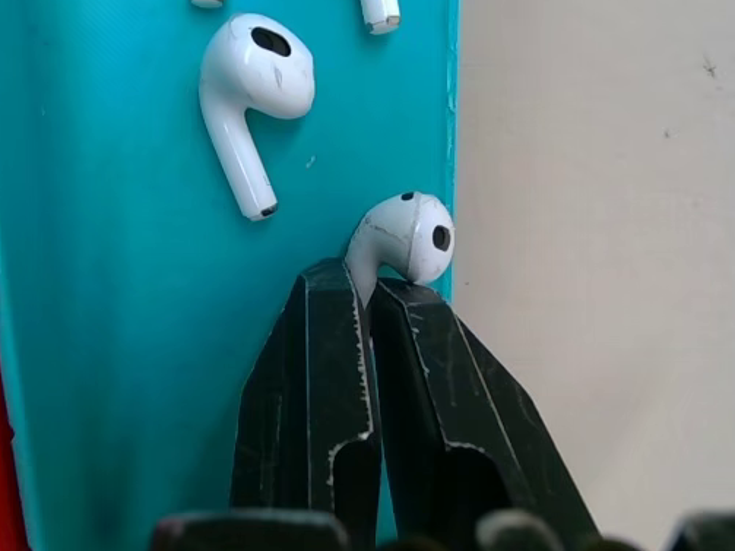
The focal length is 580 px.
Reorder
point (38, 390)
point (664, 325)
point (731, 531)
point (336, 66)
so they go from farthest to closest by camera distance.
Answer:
point (664, 325) > point (336, 66) > point (38, 390) > point (731, 531)

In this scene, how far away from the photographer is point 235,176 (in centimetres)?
9.0

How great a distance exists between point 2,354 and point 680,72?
14.1 centimetres

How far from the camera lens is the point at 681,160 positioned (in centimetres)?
13.6

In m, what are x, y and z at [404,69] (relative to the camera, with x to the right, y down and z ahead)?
(0.006, -0.037, 0.102)

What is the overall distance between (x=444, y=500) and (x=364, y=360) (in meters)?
0.017

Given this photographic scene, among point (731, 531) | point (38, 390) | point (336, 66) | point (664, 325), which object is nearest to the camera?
point (731, 531)

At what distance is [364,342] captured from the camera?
71 millimetres

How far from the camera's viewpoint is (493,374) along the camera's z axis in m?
0.071

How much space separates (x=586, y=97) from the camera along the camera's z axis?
0.403 ft

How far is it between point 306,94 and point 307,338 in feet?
0.129

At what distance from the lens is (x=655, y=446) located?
0.501 feet

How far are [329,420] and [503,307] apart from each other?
7.5cm

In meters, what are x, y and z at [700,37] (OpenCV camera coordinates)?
(0.073, -0.053, 0.130)

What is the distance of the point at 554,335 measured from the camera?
13.5cm

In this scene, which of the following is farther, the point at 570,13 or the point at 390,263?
the point at 570,13

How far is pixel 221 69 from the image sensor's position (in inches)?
3.25

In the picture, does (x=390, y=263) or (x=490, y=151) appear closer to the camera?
(x=390, y=263)

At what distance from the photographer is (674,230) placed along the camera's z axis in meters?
0.140

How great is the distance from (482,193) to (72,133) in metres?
0.076

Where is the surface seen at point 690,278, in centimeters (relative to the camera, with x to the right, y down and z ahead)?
(7.8, 0.1, 14.5)

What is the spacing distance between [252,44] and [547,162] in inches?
2.70

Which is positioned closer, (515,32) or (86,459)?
(86,459)
